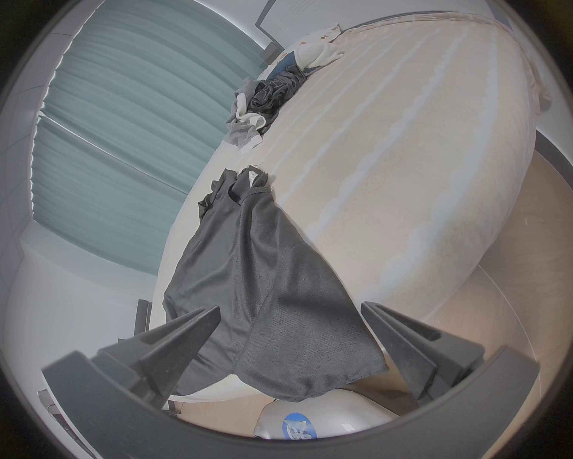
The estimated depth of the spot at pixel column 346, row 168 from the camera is 6 inches.
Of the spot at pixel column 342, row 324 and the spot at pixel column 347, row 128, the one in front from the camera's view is the spot at pixel column 342, row 324.
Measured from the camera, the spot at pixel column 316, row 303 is 4 inches away.
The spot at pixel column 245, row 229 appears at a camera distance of 8 inches.
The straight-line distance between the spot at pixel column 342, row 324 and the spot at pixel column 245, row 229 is 6 inches.
